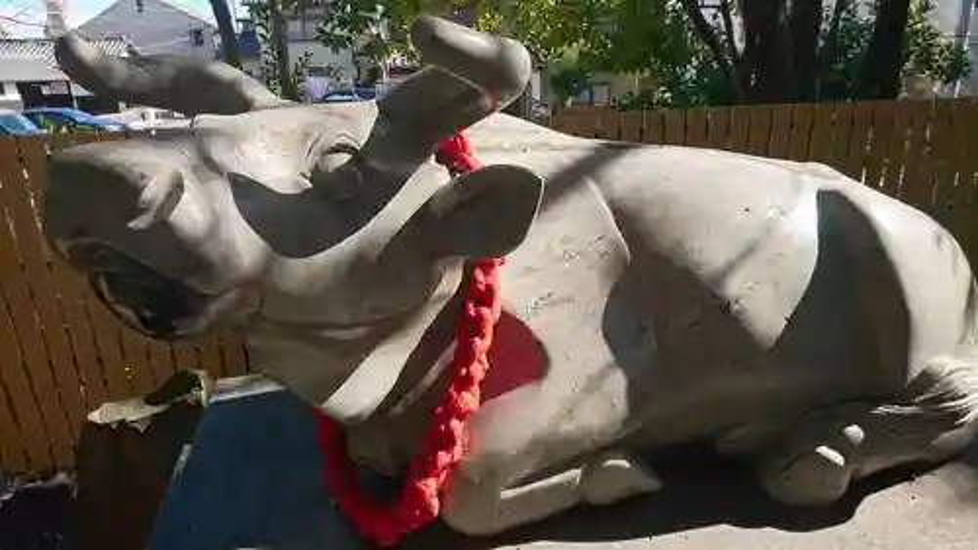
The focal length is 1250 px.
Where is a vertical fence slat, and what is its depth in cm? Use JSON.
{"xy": [44, 298], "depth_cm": 413.2}
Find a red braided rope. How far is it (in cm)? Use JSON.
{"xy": [446, 412], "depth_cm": 183.1}
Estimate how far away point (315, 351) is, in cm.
172.9
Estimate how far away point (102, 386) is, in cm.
432.8
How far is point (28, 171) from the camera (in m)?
3.986
